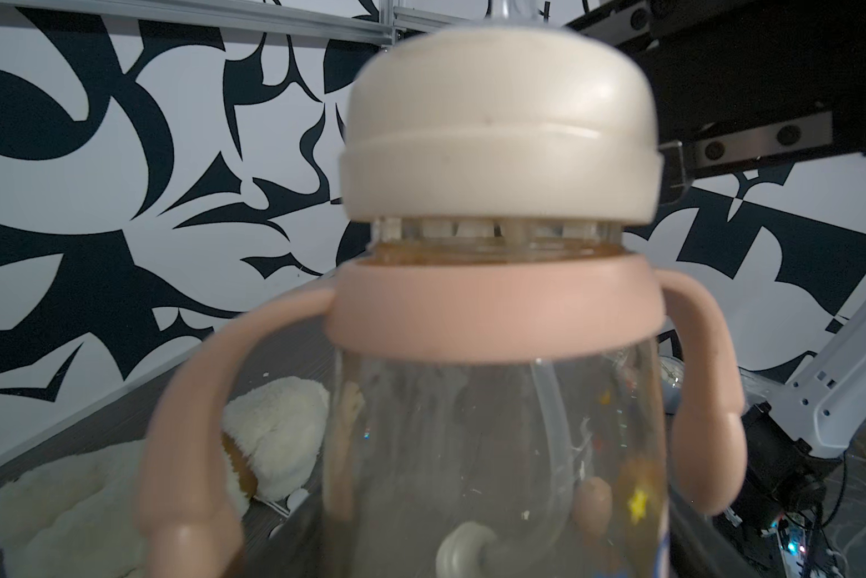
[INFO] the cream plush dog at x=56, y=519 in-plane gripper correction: 292mm to the left, then 161mm down.
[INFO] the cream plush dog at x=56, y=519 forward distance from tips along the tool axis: 95mm.
